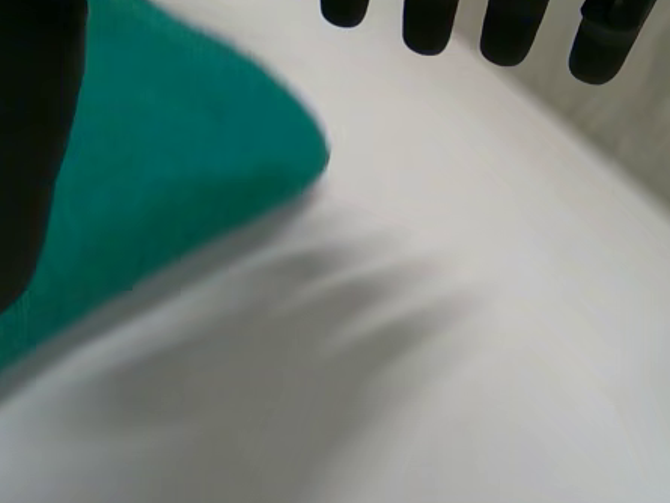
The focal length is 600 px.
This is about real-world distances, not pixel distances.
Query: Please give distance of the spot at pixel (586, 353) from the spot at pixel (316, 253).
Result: about 6.2 in
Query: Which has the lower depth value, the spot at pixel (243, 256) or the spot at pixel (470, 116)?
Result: the spot at pixel (243, 256)
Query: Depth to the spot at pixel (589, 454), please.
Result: about 10.0 in
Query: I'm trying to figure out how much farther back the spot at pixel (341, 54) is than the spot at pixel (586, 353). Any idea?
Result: about 5.7 in
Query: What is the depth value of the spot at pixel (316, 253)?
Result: about 10.5 in
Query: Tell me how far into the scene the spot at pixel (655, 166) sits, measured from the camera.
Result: about 23.0 in
